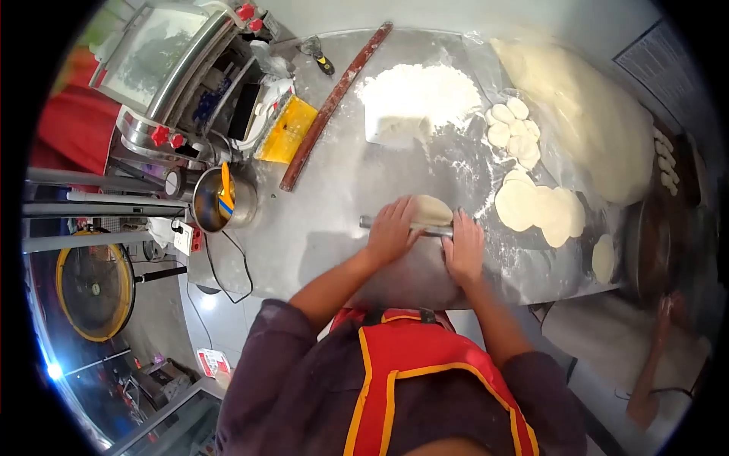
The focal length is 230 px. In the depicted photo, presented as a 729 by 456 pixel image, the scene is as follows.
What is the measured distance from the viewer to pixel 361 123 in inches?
20.06

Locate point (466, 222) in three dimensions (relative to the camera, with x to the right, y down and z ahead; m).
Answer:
(0.186, -0.018, 0.476)

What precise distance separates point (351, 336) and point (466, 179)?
1.359ft

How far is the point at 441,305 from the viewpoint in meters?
0.54

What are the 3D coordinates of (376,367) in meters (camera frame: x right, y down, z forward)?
(-0.003, 0.144, 0.215)

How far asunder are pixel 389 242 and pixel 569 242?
51.0 centimetres

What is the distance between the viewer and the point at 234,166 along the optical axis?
1.680ft

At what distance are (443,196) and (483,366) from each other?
0.38 metres

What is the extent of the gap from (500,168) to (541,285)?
32.9 centimetres

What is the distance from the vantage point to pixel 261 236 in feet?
1.77

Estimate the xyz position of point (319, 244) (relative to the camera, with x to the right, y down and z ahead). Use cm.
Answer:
(-13.4, 2.9, 51.6)

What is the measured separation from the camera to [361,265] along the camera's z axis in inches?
16.76

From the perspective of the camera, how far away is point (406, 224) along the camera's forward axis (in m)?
0.46

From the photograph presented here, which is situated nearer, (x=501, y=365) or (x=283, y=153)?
(x=501, y=365)

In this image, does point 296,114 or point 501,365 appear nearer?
point 501,365

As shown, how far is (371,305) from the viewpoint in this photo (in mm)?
505

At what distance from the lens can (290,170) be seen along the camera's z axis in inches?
19.89

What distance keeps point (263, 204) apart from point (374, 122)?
0.34 m

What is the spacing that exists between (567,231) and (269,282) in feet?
2.64

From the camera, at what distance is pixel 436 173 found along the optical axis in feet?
1.67
